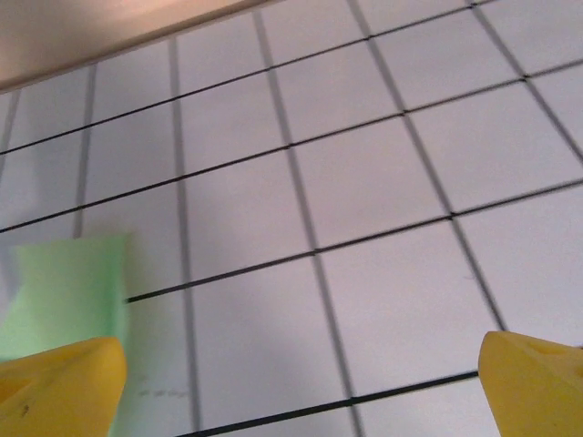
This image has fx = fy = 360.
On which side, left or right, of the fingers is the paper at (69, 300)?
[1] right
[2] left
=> 2
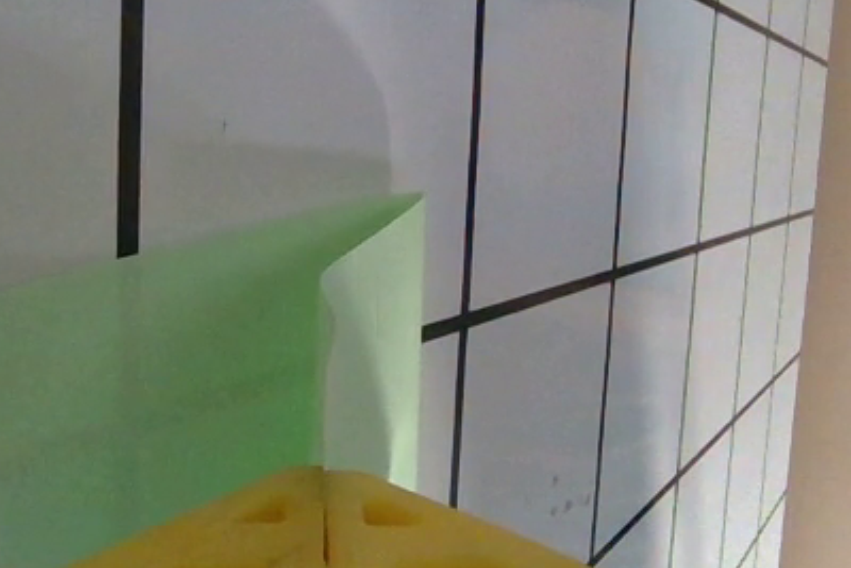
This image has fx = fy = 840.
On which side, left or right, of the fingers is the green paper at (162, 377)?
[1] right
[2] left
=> 2
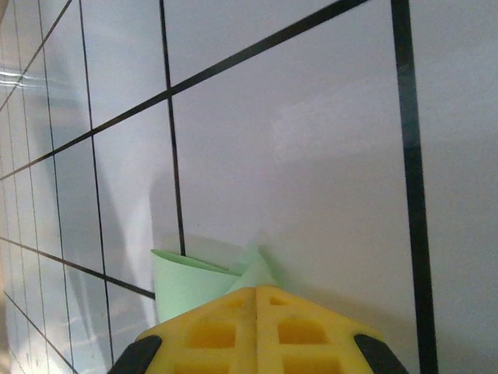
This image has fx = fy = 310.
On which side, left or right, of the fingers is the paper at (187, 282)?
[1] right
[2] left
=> 2
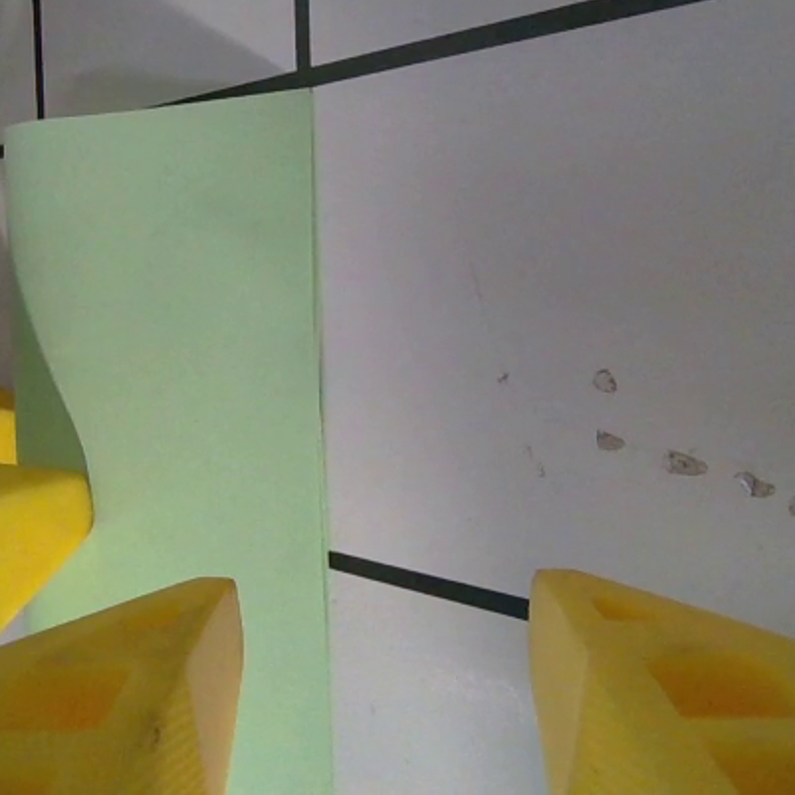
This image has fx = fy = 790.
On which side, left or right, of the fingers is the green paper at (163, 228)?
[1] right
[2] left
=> 2
